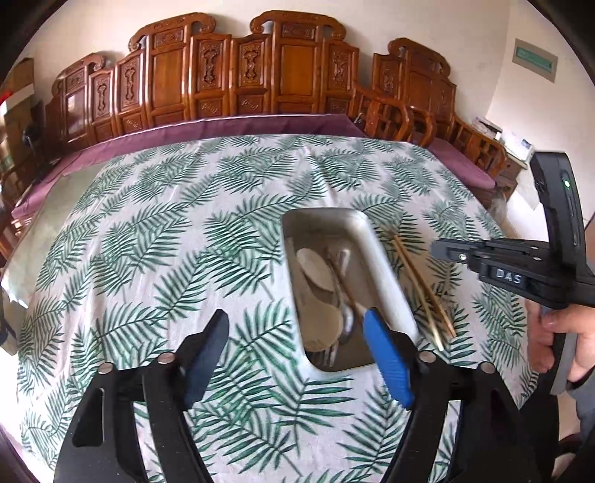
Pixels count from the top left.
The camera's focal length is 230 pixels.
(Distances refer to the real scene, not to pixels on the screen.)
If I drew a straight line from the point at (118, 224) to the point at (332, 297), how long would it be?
39.1 centimetres.

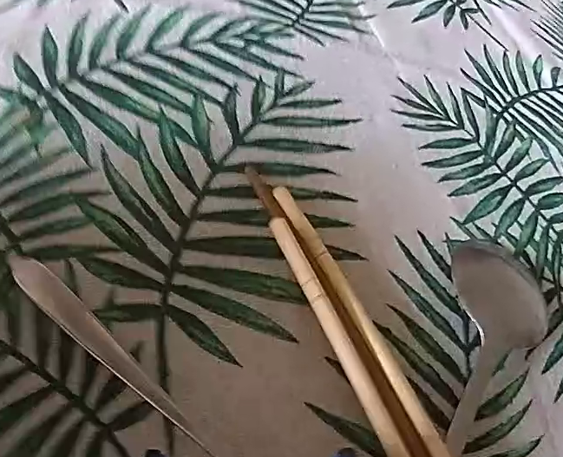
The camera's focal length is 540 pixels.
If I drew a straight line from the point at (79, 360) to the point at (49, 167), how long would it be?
6.8 centimetres.

